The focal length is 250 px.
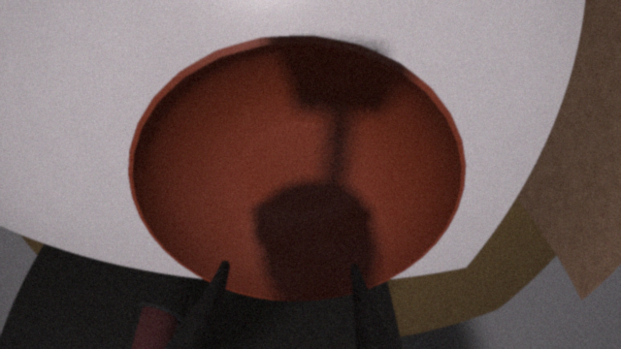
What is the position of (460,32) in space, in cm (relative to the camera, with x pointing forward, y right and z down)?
(11.8, 9.4, -8.9)

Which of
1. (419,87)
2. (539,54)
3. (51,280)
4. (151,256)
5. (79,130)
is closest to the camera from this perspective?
(419,87)

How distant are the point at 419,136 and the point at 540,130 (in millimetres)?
161

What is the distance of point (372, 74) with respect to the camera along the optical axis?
0.344ft

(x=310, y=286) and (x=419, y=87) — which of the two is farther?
(x=310, y=286)

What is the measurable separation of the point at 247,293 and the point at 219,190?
0.087 meters

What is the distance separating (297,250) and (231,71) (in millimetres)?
155

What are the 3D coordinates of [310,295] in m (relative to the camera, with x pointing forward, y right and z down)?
(0.192, 0.000, 0.102)

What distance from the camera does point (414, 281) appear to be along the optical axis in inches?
88.18

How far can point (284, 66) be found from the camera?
0.109 metres

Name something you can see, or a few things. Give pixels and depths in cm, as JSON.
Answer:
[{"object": "bowl", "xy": [296, 167], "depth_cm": 17.1}]

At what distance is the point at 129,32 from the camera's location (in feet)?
0.353

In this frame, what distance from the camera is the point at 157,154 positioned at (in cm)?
12.1

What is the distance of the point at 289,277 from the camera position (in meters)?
0.200

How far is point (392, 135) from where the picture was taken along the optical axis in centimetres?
14.4

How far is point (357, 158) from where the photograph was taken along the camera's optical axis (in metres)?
0.168

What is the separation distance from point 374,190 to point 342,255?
0.064 m

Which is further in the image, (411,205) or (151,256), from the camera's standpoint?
(151,256)
